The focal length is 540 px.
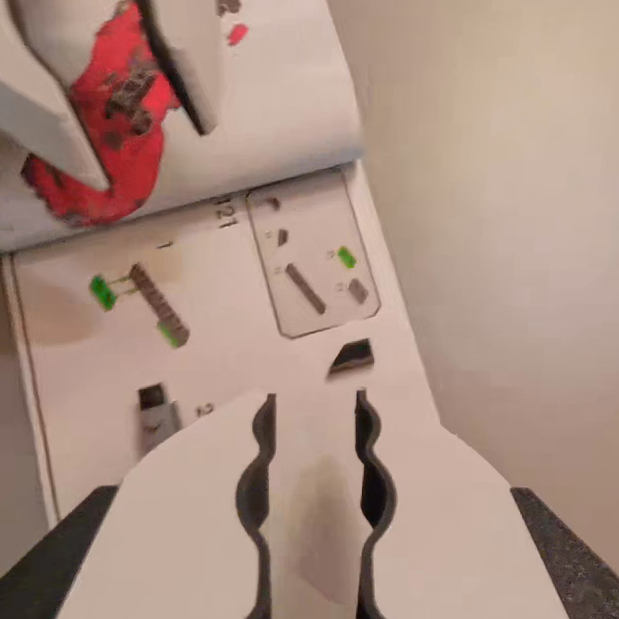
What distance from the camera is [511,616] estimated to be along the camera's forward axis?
6.4cm

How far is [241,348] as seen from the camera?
17.8 centimetres

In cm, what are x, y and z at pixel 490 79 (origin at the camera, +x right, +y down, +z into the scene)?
(6.4, -7.6, 21.1)

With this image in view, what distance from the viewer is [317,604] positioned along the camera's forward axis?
0.145 meters

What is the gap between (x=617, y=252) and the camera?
0.594ft

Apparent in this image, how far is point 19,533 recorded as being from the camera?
0.161 meters

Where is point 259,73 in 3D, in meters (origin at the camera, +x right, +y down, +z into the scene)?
(-0.017, -0.076, 0.210)

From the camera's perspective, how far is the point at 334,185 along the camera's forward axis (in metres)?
0.198

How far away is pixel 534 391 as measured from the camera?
16.5 centimetres

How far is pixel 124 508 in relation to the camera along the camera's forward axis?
0.085 meters

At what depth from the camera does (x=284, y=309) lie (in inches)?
7.18
